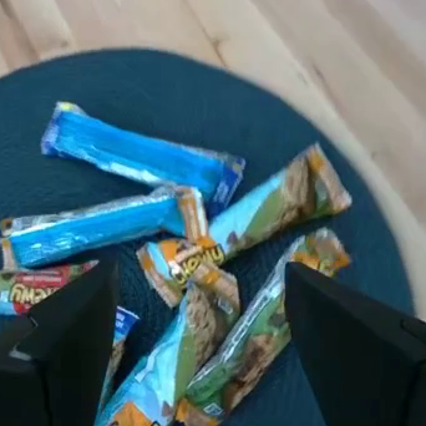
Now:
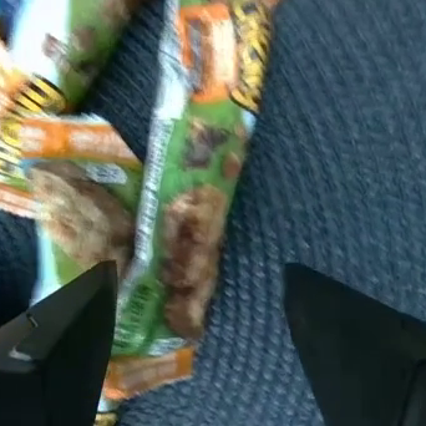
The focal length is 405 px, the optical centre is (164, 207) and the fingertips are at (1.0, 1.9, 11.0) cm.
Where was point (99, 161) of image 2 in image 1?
[224, 296]
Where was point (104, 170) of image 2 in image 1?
[224, 302]
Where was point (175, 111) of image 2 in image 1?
[274, 294]
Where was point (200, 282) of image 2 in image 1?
[248, 382]
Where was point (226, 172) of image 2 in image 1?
[286, 335]
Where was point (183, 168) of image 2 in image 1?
[268, 323]
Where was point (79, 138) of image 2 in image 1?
[220, 282]
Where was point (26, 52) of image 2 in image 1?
[219, 234]
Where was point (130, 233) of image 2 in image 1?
[221, 339]
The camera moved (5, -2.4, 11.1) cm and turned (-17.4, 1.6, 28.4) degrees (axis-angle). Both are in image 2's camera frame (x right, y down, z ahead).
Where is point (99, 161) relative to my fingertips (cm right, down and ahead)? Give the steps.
Match in image 1: (224, 296)
Lens distortion: small
With the camera's turn undone = (224, 296) rotated by (17.4, -1.6, -28.4) degrees = (217, 140)
Shift in x = 217 - 99 = 118 px
Pixels from centre = 217 - 164 = 53 px
Depth = (focal length · move right - pixels from centre · move ahead) / shift = (405 · 5 - 53 · 11.1) / 118 = (2025 - 588.3) / 118 = 1436.7 / 118 = 12.2 cm
Right of the camera = (x - centre x) · depth / focal length = (99 - 164) · 12.2 / 405 = -2.0 cm
Down from the camera = (y - centre y) · depth / focal length = (161 - 207) · 12.2 / 405 = -1.4 cm
Offset = (right, down, depth) - fingertips = (-2.0, -1.4, 12.2) - (1.0, 1.9, 11.0) = (-3.0, -3.3, 1.2) cm
Would the fingertips close on that exact spot? no
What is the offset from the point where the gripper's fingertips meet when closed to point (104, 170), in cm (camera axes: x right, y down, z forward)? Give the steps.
Match in image 1: (224, 302)
Lens distortion: small
With the camera's turn undone = (224, 302) rotated by (17.4, -1.6, -28.4) degrees = (220, 146)
Shift in x = 220 - 104 = 116 px
Pixels from centre = 220 - 164 = 56 px
Depth = (focal length · move right - pixels from centre · move ahead) / shift = (405 · 5 - 56 · 11.1) / 116 = (2025 - 621.6) / 116 = 1403.4 / 116 = 12.1 cm
Right of the camera = (x - centre x) · depth / focal length = (104 - 164) · 12.1 / 405 = -1.8 cm
Down from the camera = (y - centre y) · depth / focal length = (170 - 207) · 12.1 / 405 = -1.1 cm
Offset = (right, down, depth) - fingertips = (-1.8, -1.1, 12.1) - (1.0, 1.9, 11.0) = (-2.8, -3.0, 1.1) cm
Would the fingertips close on that exact spot? no
